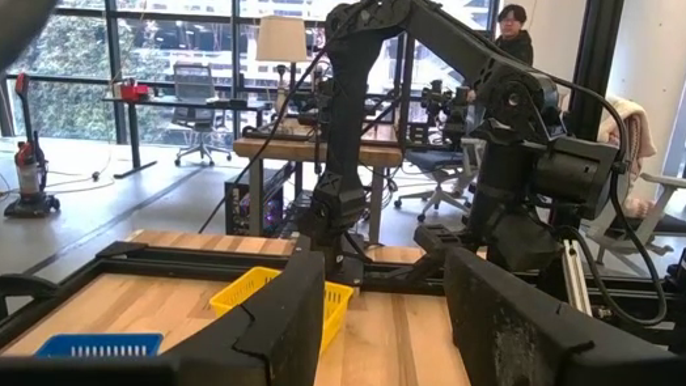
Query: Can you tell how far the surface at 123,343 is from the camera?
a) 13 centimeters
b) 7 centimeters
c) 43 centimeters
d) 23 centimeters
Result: c
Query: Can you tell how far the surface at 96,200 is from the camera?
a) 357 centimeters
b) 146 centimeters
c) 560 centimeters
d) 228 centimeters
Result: a
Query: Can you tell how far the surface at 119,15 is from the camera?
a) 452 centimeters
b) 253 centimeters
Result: a
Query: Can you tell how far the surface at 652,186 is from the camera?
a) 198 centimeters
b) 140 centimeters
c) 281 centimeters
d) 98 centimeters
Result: a
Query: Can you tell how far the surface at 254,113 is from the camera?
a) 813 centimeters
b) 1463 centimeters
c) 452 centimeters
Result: c
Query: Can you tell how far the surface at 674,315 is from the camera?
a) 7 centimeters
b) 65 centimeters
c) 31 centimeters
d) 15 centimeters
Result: b
